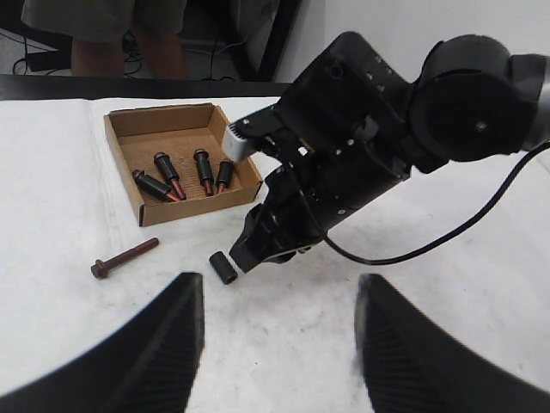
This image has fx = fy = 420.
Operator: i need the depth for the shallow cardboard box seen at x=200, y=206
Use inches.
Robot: roughly 19.8 in
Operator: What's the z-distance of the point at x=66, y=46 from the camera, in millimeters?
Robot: roughly 1675 mm
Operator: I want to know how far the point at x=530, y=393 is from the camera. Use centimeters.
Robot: roughly 6.5 cm
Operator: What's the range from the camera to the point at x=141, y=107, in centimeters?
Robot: roughly 61.2 cm
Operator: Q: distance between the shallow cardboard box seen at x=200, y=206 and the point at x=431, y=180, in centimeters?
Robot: roughly 39.6 cm
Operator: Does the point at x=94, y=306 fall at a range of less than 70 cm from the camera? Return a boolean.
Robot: true
